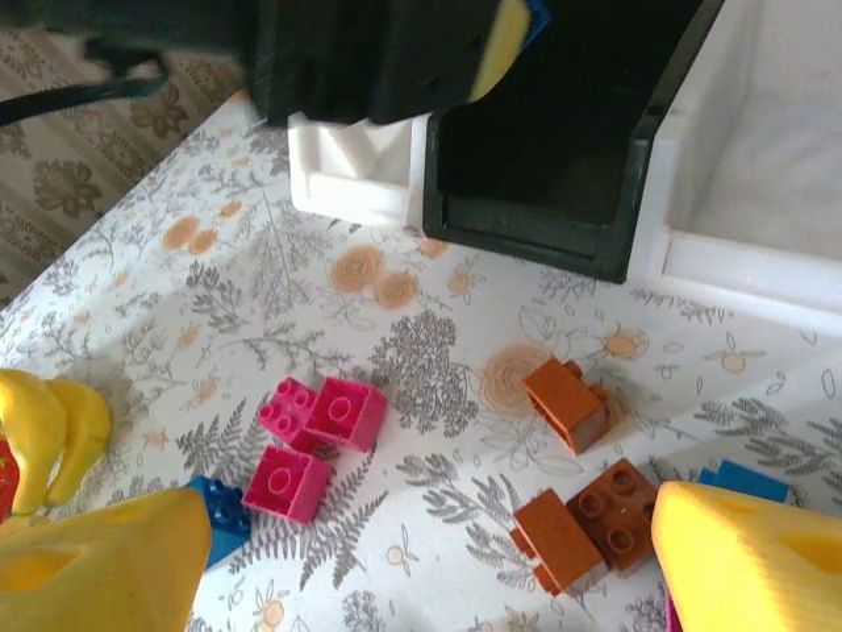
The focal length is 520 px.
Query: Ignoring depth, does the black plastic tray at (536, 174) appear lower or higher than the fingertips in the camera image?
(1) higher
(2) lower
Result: 1
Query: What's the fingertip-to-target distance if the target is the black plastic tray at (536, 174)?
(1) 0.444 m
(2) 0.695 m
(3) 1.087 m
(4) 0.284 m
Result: 4
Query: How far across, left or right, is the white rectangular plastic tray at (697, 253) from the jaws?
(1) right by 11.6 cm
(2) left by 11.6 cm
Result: 1
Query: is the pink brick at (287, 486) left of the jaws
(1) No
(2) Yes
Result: 2
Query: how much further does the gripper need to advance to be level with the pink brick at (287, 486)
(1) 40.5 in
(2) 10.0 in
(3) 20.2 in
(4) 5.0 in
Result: 4
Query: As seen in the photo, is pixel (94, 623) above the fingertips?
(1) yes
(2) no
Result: 2
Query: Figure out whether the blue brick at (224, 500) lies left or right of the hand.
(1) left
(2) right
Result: 1
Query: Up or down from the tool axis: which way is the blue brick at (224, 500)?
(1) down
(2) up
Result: 1
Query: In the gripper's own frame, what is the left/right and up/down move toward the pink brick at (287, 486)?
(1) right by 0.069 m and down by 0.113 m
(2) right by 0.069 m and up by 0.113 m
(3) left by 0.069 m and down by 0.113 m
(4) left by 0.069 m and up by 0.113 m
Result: 3
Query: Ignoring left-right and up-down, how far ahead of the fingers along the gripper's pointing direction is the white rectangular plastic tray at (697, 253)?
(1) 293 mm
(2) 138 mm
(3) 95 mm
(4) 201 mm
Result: 2
